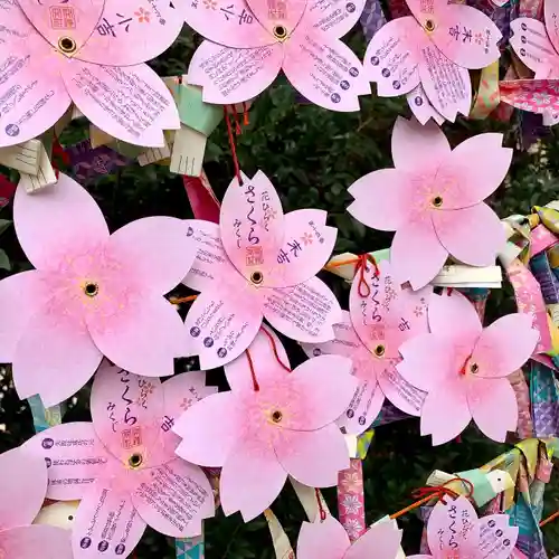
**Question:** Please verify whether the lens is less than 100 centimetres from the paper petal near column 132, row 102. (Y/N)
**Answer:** Y.

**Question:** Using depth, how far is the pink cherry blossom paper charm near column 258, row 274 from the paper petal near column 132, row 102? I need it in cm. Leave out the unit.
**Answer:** 12.3

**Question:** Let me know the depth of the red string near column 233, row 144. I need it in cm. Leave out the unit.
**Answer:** 59.7

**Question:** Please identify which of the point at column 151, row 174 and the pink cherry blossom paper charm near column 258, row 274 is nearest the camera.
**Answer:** pink cherry blossom paper charm near column 258, row 274

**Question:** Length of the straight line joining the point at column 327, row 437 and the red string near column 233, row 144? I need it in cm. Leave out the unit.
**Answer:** 18.3

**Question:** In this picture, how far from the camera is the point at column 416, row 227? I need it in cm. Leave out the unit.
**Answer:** 65.7

